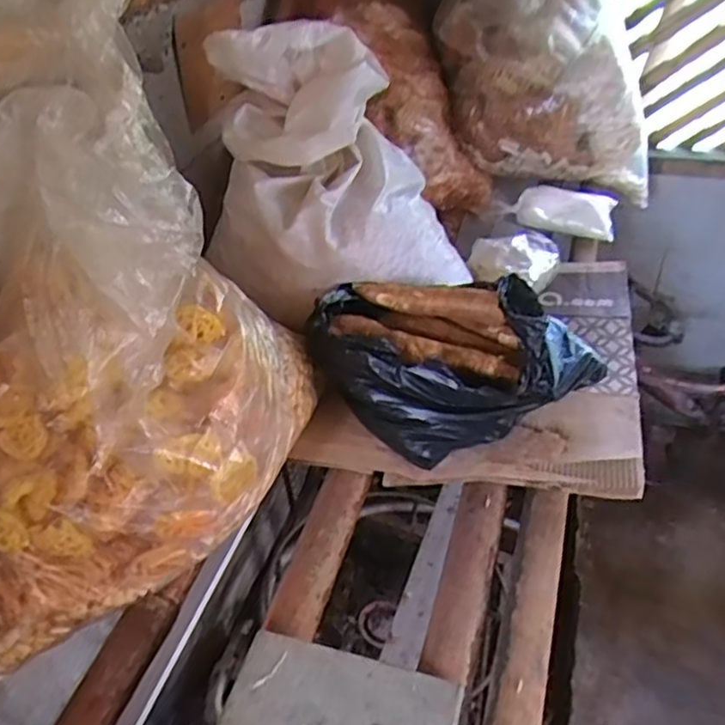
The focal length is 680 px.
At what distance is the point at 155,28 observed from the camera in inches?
38.68

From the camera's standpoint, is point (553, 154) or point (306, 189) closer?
point (306, 189)

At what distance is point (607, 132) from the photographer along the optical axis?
1181mm

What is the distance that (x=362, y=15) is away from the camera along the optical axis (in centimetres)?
119.5

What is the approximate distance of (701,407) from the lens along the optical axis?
172.1cm

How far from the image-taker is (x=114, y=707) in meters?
0.647

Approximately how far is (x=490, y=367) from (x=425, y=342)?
0.274 feet

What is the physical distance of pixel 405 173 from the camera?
0.979 m

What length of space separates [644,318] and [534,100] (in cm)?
64.0

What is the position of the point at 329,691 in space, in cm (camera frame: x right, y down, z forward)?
(-3.0, 30.0, 62.1)

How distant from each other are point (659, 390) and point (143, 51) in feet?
4.420

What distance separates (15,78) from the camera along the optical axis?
0.572m

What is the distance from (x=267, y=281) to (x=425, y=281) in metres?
0.222

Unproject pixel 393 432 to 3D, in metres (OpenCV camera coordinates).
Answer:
(0.038, 0.086, 0.835)

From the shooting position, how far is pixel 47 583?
67.2cm

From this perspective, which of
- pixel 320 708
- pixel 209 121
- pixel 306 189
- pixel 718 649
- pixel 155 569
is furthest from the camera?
pixel 718 649

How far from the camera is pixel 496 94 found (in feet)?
3.881

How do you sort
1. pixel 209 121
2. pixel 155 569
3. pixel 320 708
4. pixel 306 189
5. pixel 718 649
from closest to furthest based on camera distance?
pixel 320 708
pixel 155 569
pixel 306 189
pixel 209 121
pixel 718 649

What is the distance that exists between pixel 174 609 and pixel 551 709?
1.037 m

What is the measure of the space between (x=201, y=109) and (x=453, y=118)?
0.462m

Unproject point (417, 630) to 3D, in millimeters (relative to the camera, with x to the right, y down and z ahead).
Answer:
(84, 413, 1053)

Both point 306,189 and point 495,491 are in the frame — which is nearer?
point 495,491

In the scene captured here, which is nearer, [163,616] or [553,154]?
[163,616]
